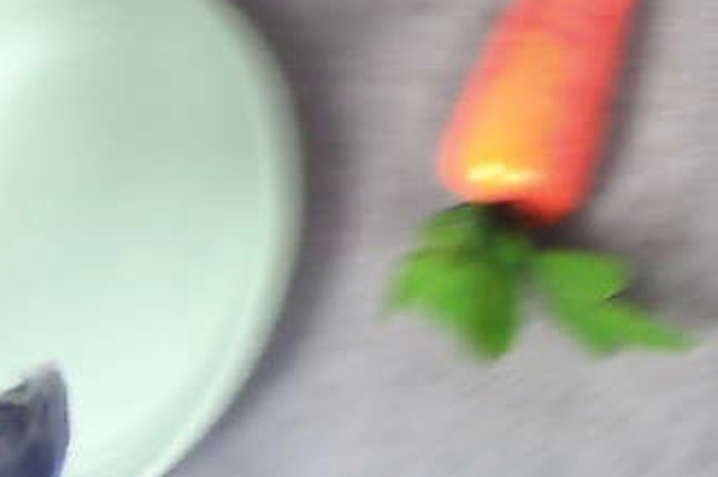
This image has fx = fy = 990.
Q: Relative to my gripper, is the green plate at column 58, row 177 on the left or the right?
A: Left
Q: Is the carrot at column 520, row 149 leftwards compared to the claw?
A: No
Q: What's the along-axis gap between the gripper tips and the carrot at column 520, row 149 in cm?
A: 14.0 centimeters
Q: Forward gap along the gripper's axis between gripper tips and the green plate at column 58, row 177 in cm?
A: 22.8 centimeters
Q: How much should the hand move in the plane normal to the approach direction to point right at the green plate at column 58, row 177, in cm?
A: Left by 13.0 centimeters / down by 4.9 centimeters
